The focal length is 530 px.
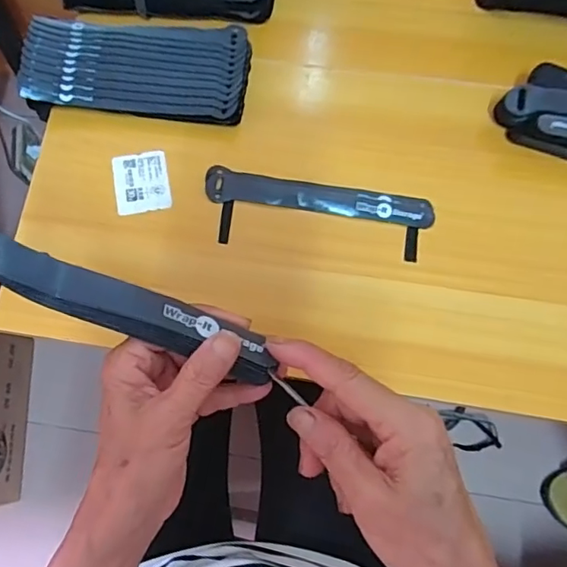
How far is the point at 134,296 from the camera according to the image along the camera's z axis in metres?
0.258

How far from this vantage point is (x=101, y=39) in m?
0.472

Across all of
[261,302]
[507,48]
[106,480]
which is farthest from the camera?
[507,48]

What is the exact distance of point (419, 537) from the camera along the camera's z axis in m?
0.240

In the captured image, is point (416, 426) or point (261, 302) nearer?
point (416, 426)

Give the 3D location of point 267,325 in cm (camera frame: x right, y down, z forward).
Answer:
(-1.6, 3.6, 44.9)

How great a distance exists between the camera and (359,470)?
0.255 meters

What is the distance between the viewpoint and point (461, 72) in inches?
28.43

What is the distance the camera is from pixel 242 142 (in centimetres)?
51.2

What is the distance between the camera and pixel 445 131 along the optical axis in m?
0.529

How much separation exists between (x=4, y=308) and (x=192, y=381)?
0.875 feet

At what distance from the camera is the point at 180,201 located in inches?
18.37

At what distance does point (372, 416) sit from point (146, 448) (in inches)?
4.23

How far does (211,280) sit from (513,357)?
0.252 meters

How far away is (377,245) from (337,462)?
0.815 ft

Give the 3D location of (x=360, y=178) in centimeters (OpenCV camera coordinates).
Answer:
(6.9, -10.0, 52.2)

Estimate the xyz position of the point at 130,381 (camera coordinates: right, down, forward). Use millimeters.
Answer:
(-78, 50, 256)

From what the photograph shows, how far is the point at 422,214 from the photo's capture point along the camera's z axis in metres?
0.482

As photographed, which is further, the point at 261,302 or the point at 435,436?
the point at 261,302

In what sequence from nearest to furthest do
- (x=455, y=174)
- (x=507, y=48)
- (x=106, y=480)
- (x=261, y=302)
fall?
(x=106, y=480) → (x=261, y=302) → (x=455, y=174) → (x=507, y=48)

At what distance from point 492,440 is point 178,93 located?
758mm

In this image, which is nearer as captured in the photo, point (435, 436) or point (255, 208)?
point (435, 436)

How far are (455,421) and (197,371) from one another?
2.546 feet
